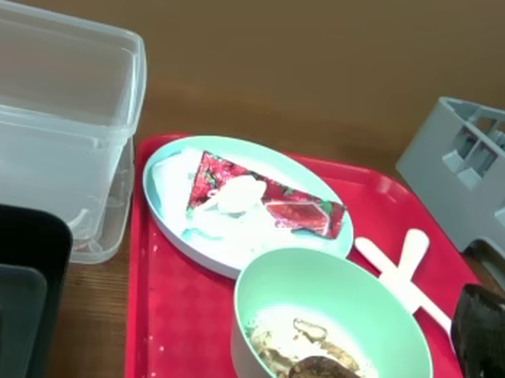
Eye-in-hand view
**Question:** Measure the sideways offset of the red tray near <178, 364> from the jaws. In inches, please. Format: JSON Use signs: + is right.
**Answer:** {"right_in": -1.1}

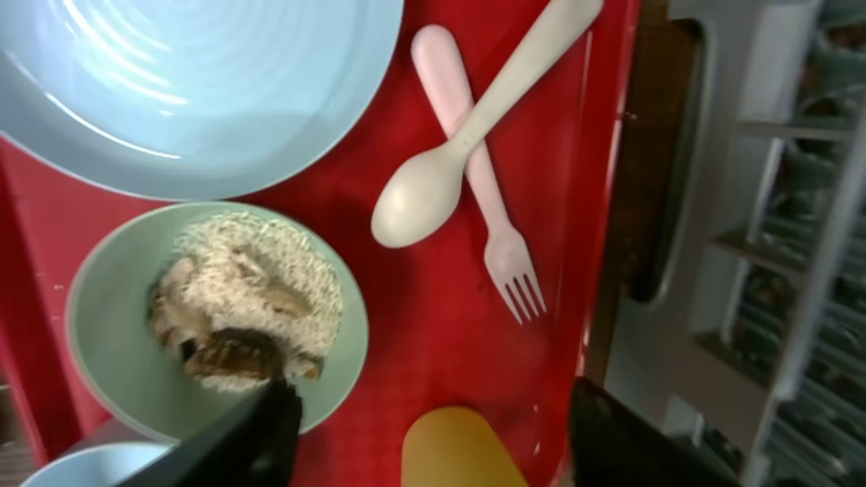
**Question:** Measure the sideways offset of the red tray near <455, 356> from the jaws. In inches, please. Format: JSON Count right as positive.
**Answer:** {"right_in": 0.5}

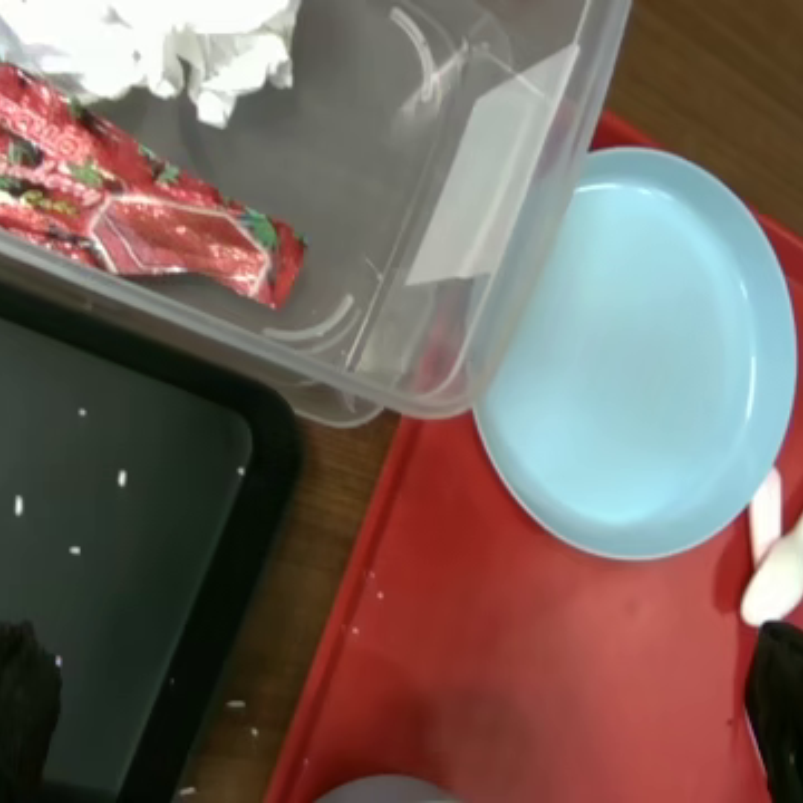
**Question:** Measure the sideways offset of the red tray near <531, 665> from the jaws. In inches, please. Format: JSON Use signs: + is right.
**Answer:** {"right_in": 2.3}

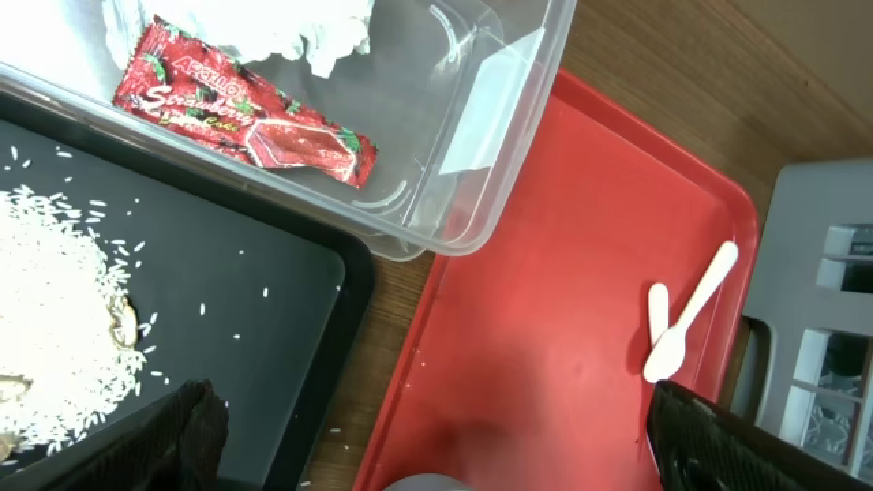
**Question:** Measure the sideways offset of the red serving tray near <516, 407> from the jaws. In inches, please. Format: JSON Use signs: + is right.
**Answer:** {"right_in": 2.3}

